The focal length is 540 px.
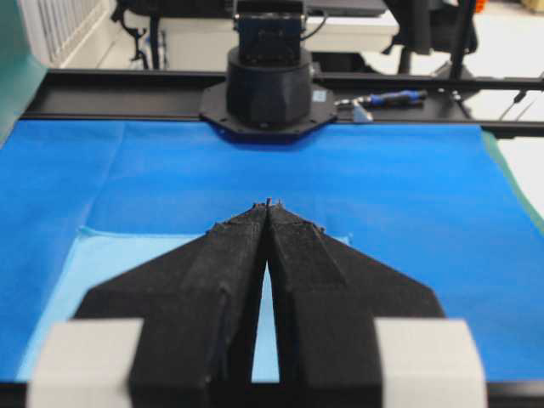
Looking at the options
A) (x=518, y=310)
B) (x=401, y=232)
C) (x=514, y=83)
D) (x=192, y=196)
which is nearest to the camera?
(x=518, y=310)

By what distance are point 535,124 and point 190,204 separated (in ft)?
1.786

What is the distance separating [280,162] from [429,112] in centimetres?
30.2

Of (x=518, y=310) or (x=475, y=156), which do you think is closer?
(x=518, y=310)

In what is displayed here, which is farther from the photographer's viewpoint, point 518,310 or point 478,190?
point 478,190

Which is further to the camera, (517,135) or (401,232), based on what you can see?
(517,135)

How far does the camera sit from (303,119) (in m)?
0.796

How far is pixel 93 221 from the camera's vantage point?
0.610m

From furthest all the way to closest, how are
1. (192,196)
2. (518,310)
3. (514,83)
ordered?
(514,83) > (192,196) > (518,310)

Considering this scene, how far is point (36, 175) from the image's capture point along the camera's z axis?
27.27 inches

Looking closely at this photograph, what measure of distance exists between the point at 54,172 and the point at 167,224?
203 mm

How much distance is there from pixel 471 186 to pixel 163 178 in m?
0.388

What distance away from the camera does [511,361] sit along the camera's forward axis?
8.8 centimetres

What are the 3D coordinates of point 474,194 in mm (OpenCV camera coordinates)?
(260, -8, 662)

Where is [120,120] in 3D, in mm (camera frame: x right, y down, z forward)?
(-220, -125, 838)

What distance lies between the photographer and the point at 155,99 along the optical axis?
89.7cm

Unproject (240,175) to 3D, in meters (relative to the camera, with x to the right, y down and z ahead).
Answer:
(-0.028, -0.032, 0.697)

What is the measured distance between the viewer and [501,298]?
91 millimetres

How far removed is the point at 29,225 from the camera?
0.603 metres

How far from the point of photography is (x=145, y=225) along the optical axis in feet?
0.488

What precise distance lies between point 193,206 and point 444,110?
475 millimetres

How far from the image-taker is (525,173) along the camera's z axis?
0.768 m

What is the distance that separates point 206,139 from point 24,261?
0.685 metres
